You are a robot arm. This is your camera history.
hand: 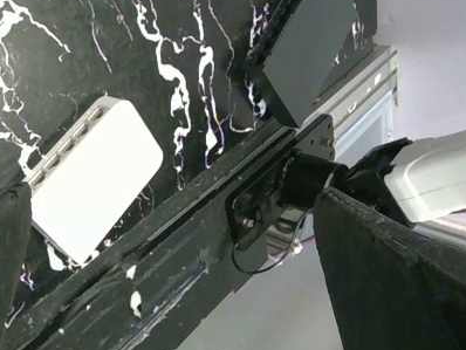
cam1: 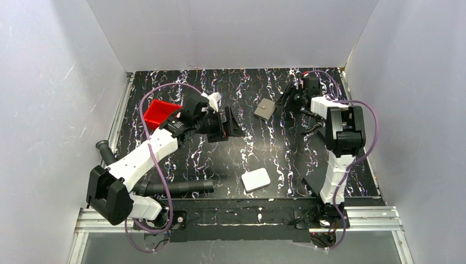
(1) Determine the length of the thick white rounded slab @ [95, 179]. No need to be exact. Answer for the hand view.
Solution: I make the thick white rounded slab @ [95, 179] about 0.10 metres.
